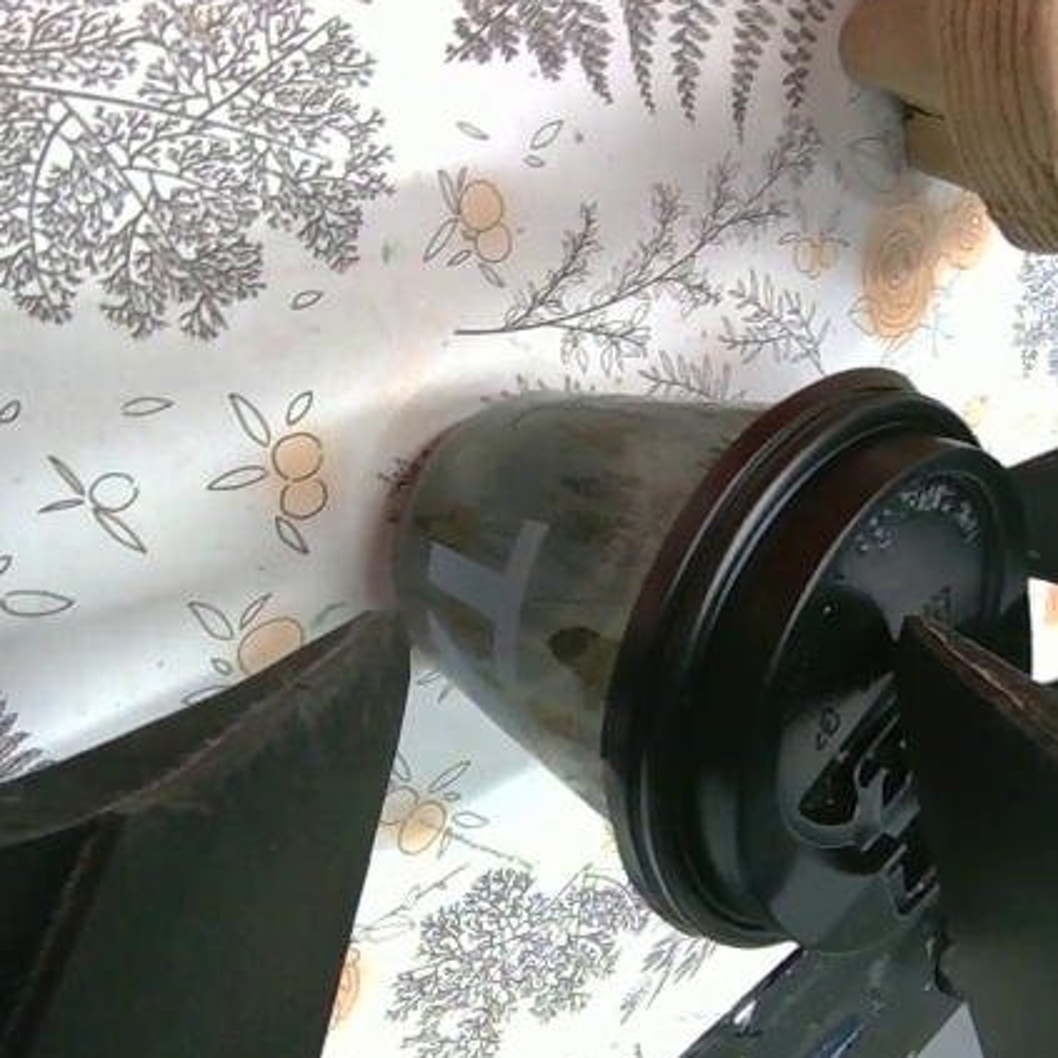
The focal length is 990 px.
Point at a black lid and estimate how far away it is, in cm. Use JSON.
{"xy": [856, 516], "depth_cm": 12.8}
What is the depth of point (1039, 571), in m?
0.20
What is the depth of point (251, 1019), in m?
0.09
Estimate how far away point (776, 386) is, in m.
0.27
